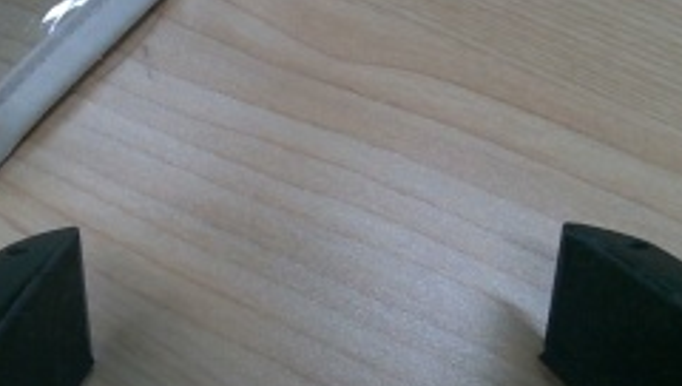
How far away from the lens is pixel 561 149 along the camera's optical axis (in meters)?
0.133

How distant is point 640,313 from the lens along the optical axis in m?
0.075

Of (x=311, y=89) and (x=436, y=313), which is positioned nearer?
(x=436, y=313)

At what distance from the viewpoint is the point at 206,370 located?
0.332 feet

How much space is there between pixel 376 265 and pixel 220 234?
3.0 cm

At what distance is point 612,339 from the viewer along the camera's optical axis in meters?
0.080

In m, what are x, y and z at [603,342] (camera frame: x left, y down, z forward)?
(-0.033, 0.019, 0.082)

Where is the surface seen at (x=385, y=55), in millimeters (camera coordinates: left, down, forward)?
(-9, -31, 142)

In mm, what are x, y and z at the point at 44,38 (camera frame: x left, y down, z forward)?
(68, -36, 136)

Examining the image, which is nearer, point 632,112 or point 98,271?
point 98,271

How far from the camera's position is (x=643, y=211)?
12.7 cm

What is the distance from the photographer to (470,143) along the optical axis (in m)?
0.131

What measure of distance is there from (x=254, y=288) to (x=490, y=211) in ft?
0.157

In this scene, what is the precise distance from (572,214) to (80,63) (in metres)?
0.106

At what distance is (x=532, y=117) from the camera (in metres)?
0.137

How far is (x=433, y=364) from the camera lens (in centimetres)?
10.6

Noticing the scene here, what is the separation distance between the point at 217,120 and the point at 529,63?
7.1cm

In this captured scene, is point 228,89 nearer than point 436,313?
No

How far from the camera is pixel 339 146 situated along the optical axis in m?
0.128

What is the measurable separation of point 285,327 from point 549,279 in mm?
49
